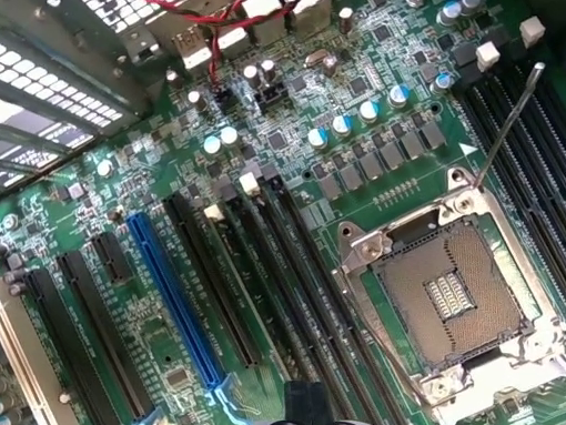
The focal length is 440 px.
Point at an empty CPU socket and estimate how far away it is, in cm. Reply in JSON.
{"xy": [456, 301], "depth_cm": 20.2}
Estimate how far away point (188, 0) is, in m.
0.181
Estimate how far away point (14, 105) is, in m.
0.160
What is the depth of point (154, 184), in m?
0.219
